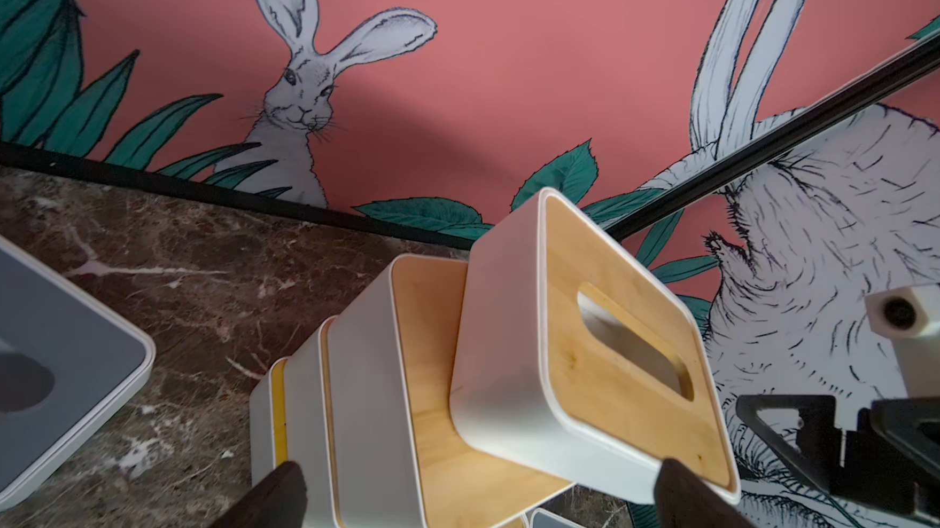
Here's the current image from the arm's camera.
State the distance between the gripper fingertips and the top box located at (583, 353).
81 mm.

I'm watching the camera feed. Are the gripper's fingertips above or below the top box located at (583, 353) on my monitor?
Below.

